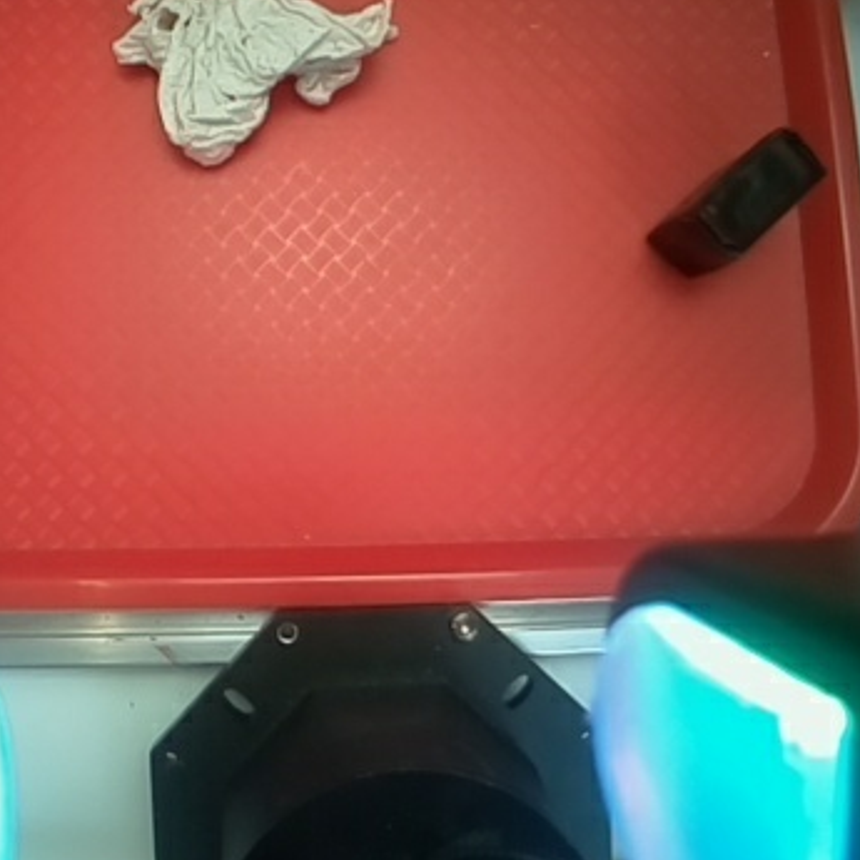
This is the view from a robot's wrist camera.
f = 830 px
(1) Could you estimate how far the black box near (x=739, y=200) is from the camera?
[A] 12.3 centimetres
[B] 25.6 centimetres
Solution: B
(2) Could you tell me whether the black box near (x=739, y=200) would fit into a gap 5.2 centimetres wide?
[A] No
[B] Yes
Solution: B
(3) The black box near (x=739, y=200) length?
[A] 4.0 centimetres
[B] 5.7 centimetres
[C] 8.2 centimetres
Solution: B
